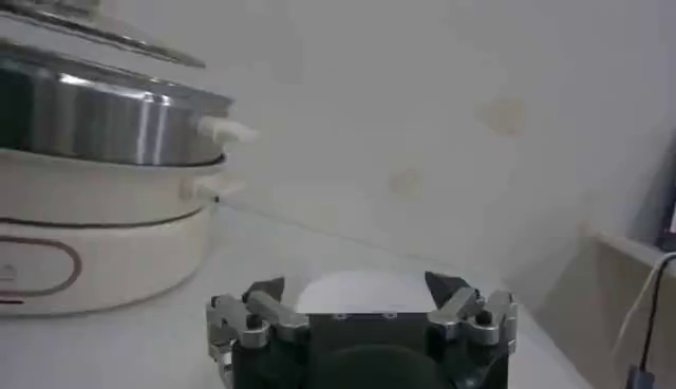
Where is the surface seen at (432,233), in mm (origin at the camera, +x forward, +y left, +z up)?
(694, -185, -67)

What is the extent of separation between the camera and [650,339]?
0.487 m

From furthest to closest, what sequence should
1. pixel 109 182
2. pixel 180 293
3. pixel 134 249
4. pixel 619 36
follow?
1. pixel 619 36
2. pixel 180 293
3. pixel 134 249
4. pixel 109 182

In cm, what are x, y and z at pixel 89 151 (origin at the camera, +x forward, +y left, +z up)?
(27.2, 20.1, 3.8)

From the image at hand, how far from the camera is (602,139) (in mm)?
630

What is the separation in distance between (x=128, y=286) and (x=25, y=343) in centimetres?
8.0

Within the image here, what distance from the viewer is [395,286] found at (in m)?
0.518

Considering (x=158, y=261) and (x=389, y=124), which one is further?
(x=389, y=124)

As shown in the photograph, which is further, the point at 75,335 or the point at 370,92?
the point at 370,92

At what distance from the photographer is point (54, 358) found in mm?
271

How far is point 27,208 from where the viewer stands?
0.878 ft

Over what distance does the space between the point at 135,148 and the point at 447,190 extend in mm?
542

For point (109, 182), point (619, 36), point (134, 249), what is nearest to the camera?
point (109, 182)

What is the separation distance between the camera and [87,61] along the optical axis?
10.31 inches

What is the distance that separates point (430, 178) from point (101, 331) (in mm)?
557

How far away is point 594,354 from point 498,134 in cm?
51.0

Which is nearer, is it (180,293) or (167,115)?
(167,115)

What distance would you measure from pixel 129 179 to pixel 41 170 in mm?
58

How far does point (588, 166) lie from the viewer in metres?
0.642

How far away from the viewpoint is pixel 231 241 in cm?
55.8

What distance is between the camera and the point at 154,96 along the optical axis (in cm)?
29.4

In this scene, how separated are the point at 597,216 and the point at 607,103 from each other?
212mm

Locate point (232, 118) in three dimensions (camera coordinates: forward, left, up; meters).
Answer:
(0.690, 0.216, 0.161)
